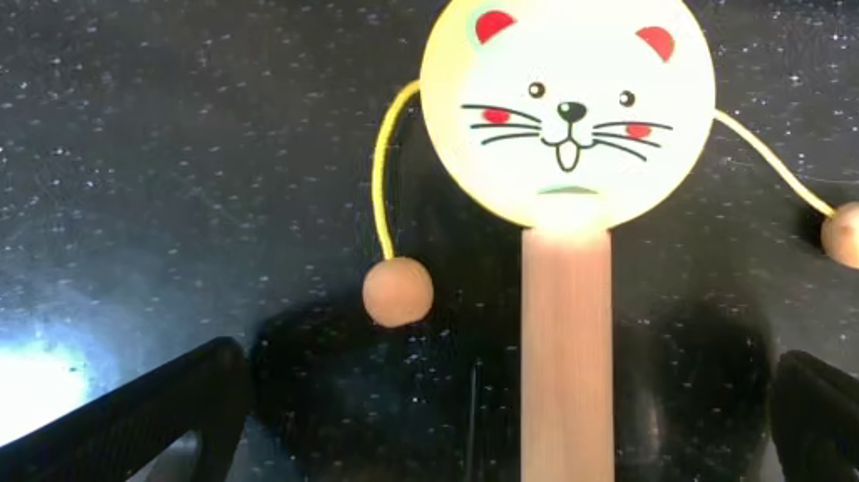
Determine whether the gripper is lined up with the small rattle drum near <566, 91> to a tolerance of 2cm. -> No
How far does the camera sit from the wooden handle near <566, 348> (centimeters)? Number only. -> 8.5
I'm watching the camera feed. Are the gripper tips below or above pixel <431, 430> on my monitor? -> Above
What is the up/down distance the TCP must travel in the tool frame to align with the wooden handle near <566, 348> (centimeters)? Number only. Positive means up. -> 1.1
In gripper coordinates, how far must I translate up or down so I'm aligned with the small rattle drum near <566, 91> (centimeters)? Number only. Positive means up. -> 4.5
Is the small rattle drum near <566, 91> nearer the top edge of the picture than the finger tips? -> Yes
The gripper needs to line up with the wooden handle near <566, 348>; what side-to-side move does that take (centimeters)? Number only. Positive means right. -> 0.9
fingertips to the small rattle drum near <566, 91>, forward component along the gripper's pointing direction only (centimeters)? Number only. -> 1.4
